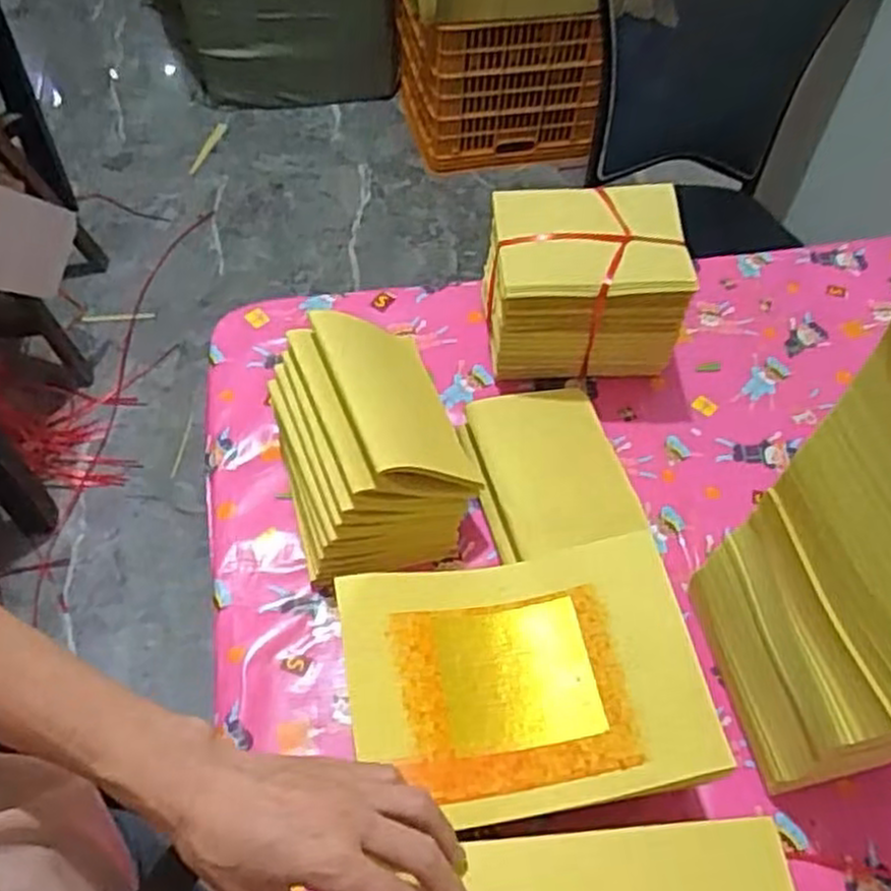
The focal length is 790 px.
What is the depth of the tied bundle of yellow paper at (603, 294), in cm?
71.8
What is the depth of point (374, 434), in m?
0.576
